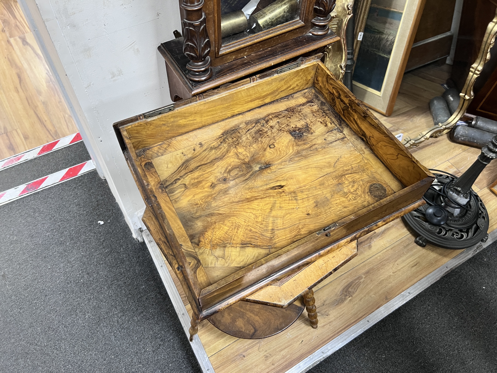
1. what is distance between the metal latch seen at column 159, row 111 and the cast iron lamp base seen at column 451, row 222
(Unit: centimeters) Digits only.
111.4
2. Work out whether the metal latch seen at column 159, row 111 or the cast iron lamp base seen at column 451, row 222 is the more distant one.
cast iron lamp base
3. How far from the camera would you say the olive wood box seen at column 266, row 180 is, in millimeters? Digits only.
1087
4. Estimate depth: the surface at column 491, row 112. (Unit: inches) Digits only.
77.9
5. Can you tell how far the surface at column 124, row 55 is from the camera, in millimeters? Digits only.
1225
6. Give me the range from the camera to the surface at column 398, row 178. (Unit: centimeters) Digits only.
108.5
